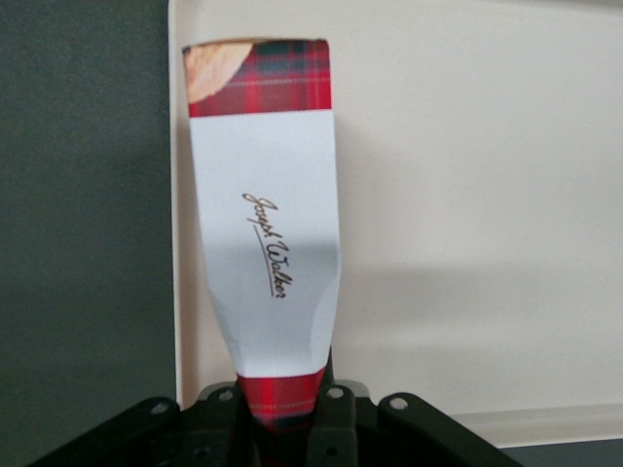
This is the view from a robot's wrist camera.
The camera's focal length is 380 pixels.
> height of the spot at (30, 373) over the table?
0.0 inches
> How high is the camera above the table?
7.9 inches
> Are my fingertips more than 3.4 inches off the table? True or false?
False
